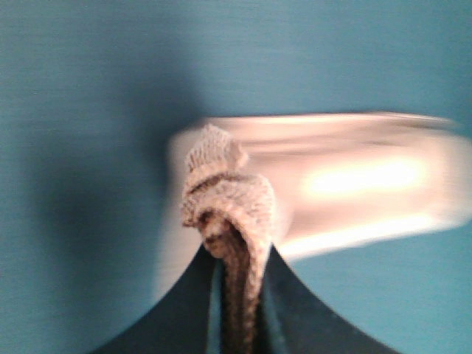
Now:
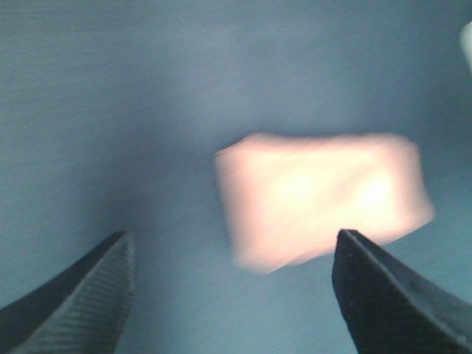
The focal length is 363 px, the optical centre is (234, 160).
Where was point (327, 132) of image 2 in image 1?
[328, 108]
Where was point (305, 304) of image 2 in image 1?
hidden
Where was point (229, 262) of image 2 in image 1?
hidden
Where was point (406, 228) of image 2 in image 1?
[417, 230]
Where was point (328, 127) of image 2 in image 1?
[330, 102]
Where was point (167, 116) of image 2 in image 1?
[106, 83]
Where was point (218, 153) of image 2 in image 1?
[184, 137]
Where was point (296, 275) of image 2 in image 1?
hidden
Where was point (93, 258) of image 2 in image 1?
on the gripper
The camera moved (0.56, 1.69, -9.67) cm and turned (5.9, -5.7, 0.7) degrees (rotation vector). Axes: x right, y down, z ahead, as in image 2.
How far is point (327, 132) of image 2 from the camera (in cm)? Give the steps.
In image 1: (328, 108)
Lens distortion: small
With the camera's turn undone = (328, 108) rotated by (-5.9, 5.7, -0.7) degrees = (366, 143)
Shift in x = 366 - 327 = 39 px
Pixels from centre = 366 - 234 = 132 px
Depth = (focal length * move right - pixels from centre * move ahead) / shift = (363 * 0.56 - 132 * (-9.67)) / 39 = (203.28 - (-1276.44)) / 39 = 1479.72 / 39 = 37.9 cm
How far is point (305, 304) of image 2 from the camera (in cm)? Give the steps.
In image 1: hidden, so can't triangulate
Depth by eye ~ 34.6 cm
